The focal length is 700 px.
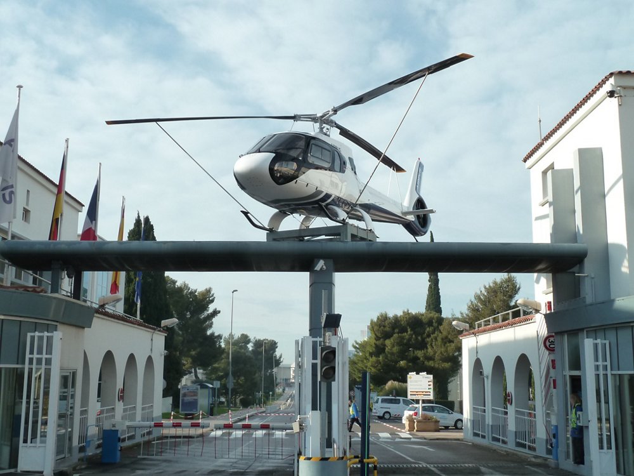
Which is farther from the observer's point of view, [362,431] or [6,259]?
[6,259]

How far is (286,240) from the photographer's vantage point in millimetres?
18391

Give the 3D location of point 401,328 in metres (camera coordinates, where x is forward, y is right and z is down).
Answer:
(58.22, 7.01, 7.54)

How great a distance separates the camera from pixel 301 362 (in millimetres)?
13891

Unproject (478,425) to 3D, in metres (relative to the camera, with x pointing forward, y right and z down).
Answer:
(26.73, 6.18, 7.18)

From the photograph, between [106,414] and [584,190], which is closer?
[584,190]

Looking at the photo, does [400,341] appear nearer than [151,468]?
No

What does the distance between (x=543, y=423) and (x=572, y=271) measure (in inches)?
179

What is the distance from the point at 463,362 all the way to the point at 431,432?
607 centimetres

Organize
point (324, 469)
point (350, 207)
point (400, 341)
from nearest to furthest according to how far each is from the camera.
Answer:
point (324, 469) → point (350, 207) → point (400, 341)

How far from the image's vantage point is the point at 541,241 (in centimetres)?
2172

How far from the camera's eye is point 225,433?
99.1 feet

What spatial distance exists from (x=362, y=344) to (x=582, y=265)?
44564 millimetres

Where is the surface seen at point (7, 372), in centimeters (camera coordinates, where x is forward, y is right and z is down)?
(1501, -665, 288)

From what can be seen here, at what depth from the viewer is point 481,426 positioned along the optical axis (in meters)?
26.2

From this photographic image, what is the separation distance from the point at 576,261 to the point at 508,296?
129 feet

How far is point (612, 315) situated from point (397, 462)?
23.3 feet

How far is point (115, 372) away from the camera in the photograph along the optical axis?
22.4 metres

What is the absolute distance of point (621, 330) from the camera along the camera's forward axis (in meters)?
14.8

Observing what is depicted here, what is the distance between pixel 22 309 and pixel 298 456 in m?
6.74

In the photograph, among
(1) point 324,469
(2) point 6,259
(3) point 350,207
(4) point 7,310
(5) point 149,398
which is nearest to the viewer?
(1) point 324,469

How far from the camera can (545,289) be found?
66.6ft

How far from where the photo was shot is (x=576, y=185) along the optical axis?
57.0 feet
